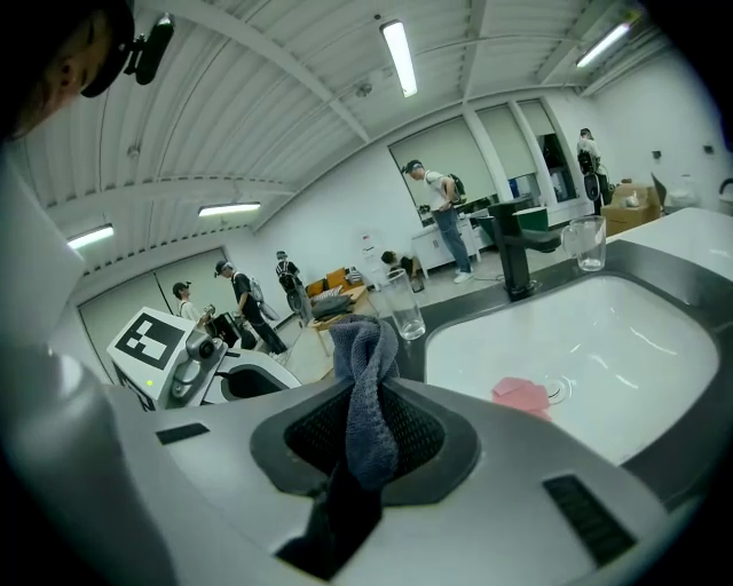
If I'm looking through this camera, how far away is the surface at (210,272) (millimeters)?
3204 millimeters
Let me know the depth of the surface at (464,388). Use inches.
7.8 inches
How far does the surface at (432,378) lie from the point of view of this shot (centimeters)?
23.9 centimeters
